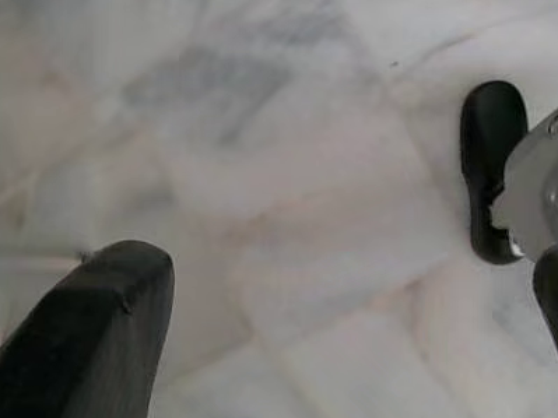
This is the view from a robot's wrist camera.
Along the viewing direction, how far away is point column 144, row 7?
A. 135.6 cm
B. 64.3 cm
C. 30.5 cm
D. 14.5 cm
B
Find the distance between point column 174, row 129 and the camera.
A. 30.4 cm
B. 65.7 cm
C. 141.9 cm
B
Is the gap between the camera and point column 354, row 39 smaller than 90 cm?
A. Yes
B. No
A
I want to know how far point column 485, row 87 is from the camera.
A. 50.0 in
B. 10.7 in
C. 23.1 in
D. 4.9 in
C
